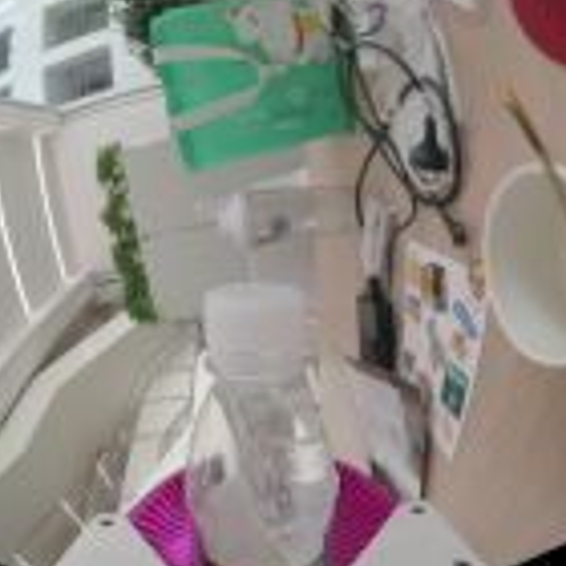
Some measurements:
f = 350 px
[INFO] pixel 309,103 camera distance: 44.0 centimeters
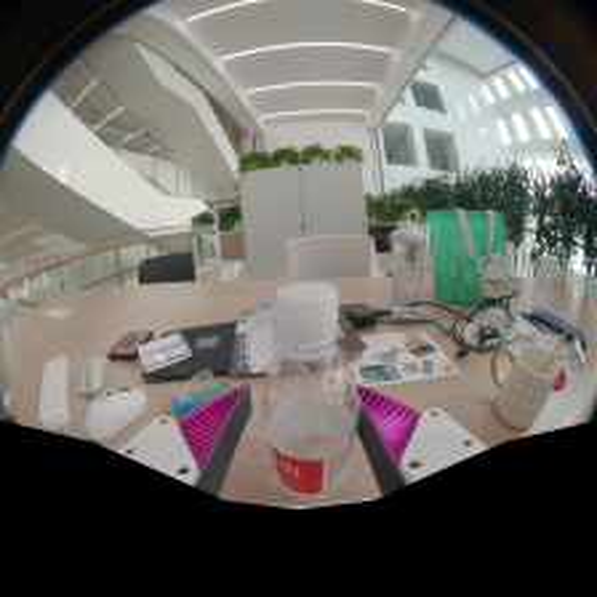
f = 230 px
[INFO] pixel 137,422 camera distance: 21.3 centimeters
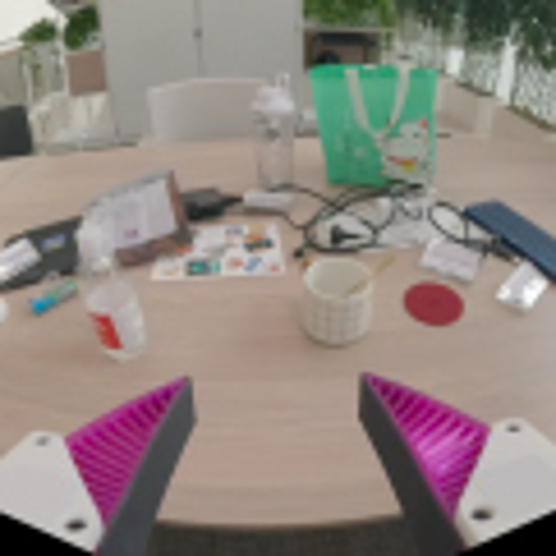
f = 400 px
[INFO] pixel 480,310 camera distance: 53.3 centimeters
